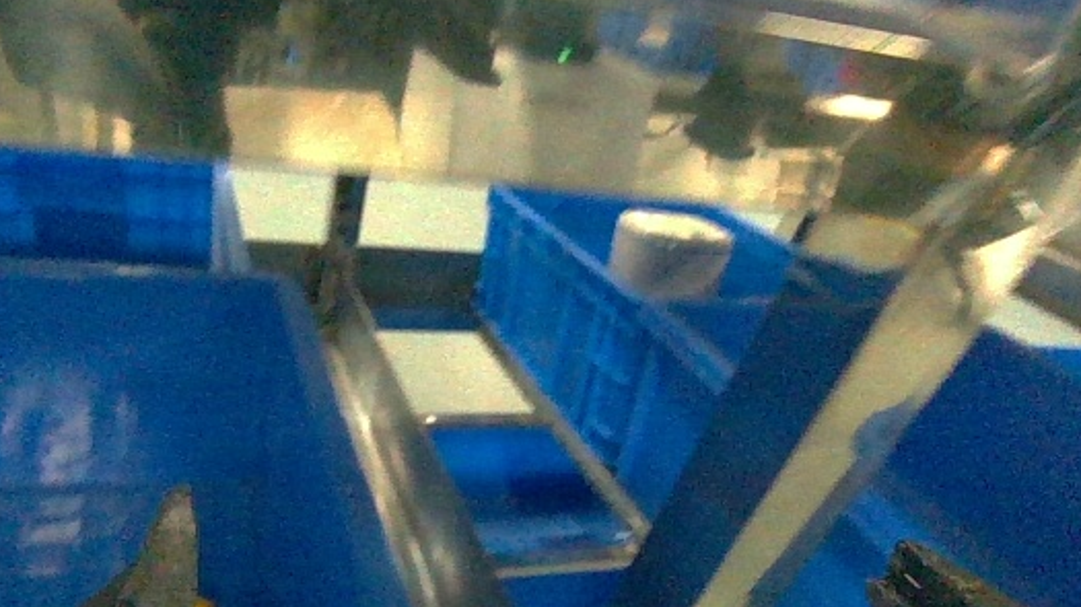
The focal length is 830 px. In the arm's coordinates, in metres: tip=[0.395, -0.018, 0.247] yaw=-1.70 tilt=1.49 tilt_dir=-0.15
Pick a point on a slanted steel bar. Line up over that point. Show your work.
Slanted steel bar: pixel (808, 482)
Spot straight below the gripper: below the picture
Offset right in the picture ≈ 0.119 m
Offset up in the picture ≈ 0.123 m
Picture right, in the arm's axes = (cos(yaw), sin(yaw)) = (cos(-1.70), sin(-1.70)) = (-0.129, -0.992)
Picture up, in the arm's axes = (-sin(yaw), cos(yaw)) = (0.992, -0.129)
Move = offset right × picture right + offset up × picture up = 0.119 × (-0.129, -0.992) + 0.123 × (0.992, -0.129) = (0.107, -0.134) m
New position = tip + move = (0.395, -0.018) + (0.107, -0.134) = (0.502, -0.152) m
Length of the move = √(0.107² + (-0.134)²) = 0.171 m
Lined up before the move (within 0.02 m)? 0.171 ≥ 0.02, so no
